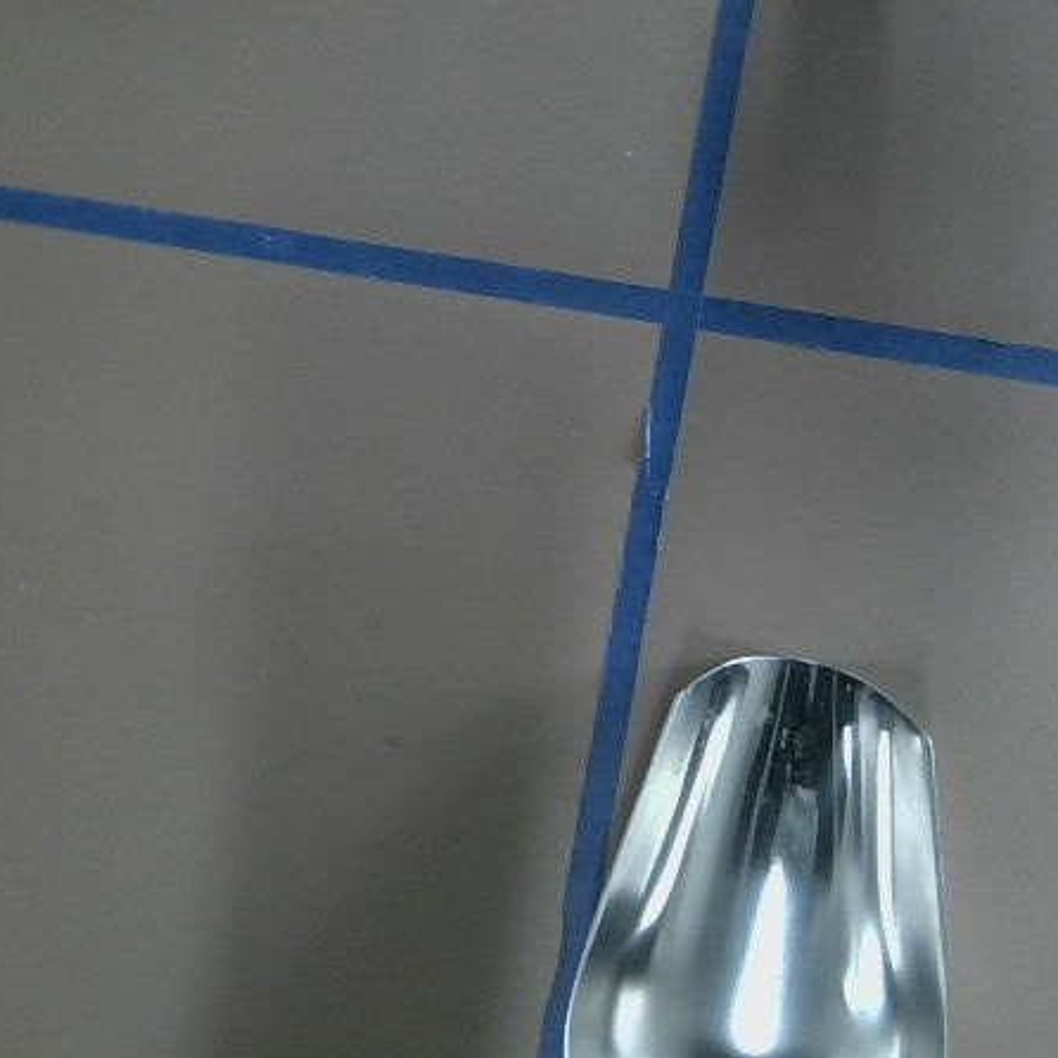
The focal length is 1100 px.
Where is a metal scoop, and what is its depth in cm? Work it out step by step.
Pixel: (760, 990)
Edge pixels: (603, 897), (938, 897)
Span in pixels = 938 - 603 = 335 px
Actual span ≈ 9.2 cm
Distance = focal length · actual span / span in pixels = 1100 · 9.2 / 335 = 30.2 cm
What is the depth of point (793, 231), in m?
0.32
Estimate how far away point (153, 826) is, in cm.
32.7
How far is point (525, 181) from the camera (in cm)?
31.8
